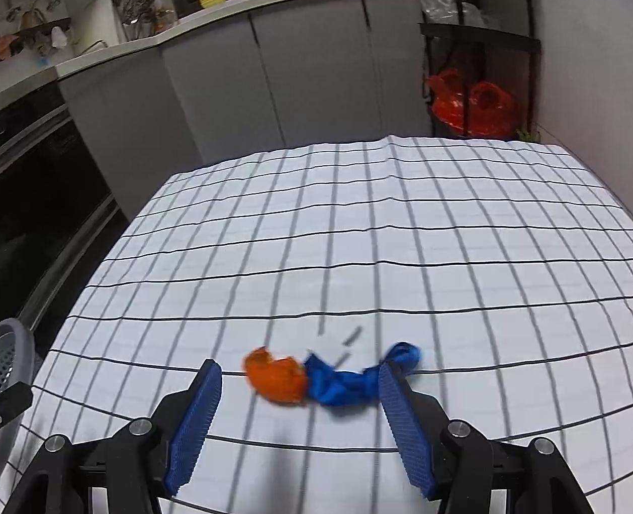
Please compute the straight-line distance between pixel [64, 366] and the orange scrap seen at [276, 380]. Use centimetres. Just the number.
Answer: 23.5
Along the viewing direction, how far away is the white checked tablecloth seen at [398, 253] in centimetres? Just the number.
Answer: 24.7
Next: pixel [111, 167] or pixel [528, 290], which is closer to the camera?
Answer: pixel [528, 290]
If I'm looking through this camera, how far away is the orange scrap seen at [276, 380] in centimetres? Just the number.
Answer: 16.1
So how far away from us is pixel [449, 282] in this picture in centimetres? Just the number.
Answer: 21.9
